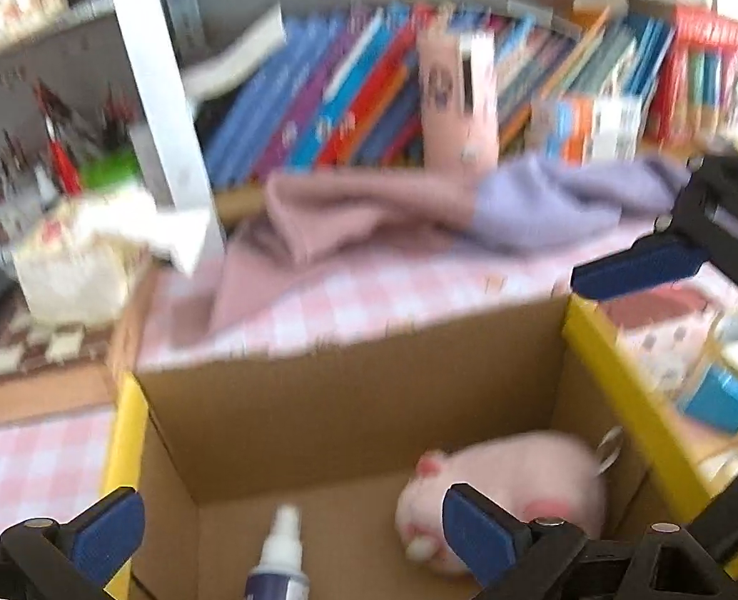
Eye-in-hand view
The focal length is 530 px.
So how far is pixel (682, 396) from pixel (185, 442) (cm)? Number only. 34
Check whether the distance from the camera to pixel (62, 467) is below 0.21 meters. no
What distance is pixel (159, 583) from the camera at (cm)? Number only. 21
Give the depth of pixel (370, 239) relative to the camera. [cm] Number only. 54
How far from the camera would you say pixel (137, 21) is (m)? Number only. 0.42
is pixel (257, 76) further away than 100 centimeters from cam no
